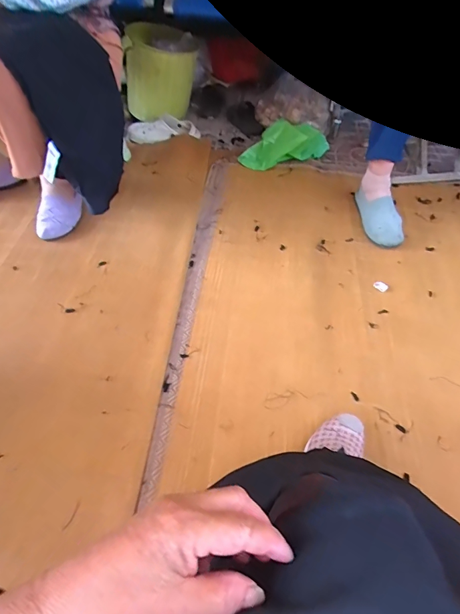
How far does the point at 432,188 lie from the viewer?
1.209m

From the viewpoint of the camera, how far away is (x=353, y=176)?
1237mm

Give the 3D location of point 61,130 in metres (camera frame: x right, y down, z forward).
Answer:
(-0.340, -0.356, 0.782)

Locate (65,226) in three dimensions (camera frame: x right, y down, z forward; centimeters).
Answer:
(-43.9, -21.5, 103.0)

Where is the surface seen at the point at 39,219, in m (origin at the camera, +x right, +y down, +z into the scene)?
(-0.499, -0.231, 1.014)

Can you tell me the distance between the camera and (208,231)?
1.059 meters

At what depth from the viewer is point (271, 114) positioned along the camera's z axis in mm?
1344

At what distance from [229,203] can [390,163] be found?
1.462 ft

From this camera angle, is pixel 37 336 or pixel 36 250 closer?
pixel 37 336

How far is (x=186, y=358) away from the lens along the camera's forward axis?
0.804 metres

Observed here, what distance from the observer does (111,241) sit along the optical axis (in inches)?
39.39

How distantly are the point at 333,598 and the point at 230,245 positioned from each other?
2.898ft

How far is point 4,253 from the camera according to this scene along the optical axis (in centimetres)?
97.5

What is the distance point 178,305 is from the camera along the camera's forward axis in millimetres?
895

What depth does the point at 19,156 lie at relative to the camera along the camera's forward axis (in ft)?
2.679

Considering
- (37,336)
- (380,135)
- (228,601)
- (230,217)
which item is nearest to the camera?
(228,601)

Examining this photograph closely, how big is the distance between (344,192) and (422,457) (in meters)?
0.787

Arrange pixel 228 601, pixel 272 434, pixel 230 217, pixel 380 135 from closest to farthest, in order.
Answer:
1. pixel 228 601
2. pixel 272 434
3. pixel 380 135
4. pixel 230 217

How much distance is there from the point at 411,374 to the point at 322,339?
18.8 centimetres

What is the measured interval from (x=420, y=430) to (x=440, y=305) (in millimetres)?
335

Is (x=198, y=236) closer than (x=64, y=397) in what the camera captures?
No

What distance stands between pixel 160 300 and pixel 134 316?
2.80 inches

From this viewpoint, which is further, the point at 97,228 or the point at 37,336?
the point at 97,228
